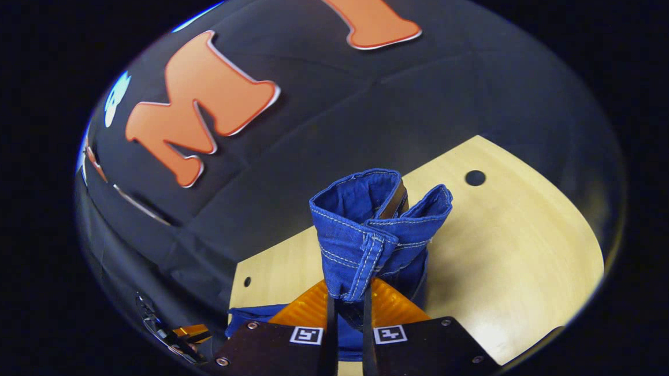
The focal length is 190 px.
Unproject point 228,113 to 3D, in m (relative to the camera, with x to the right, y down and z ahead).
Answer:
(-0.197, -0.158, 0.277)

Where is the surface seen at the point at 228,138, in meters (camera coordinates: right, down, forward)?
(-0.210, -0.114, 0.313)

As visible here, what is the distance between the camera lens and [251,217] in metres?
0.492

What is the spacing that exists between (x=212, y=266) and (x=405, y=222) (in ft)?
2.867

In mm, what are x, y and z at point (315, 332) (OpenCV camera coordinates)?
(-10, 72, 59)

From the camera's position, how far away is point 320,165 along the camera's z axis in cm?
40.9

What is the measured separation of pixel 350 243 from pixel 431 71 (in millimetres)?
396

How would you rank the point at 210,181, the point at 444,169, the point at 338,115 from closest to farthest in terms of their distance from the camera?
the point at 338,115, the point at 210,181, the point at 444,169

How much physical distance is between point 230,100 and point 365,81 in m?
0.245

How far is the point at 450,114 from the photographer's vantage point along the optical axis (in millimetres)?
353

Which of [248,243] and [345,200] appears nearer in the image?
[345,200]

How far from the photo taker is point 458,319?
16.5 centimetres

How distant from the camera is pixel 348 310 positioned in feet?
0.337

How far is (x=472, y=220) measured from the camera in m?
0.284

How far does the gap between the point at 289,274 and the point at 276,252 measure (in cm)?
14.9

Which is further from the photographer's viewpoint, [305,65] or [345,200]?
[305,65]

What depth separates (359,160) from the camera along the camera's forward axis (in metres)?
0.416

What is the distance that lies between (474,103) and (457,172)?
0.725 feet

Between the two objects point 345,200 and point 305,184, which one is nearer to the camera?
point 345,200

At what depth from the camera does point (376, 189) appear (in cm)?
16.1

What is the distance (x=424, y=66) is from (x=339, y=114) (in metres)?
0.212

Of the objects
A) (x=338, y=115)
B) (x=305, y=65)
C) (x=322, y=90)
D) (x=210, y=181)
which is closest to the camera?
(x=305, y=65)

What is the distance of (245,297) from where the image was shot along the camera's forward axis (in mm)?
506
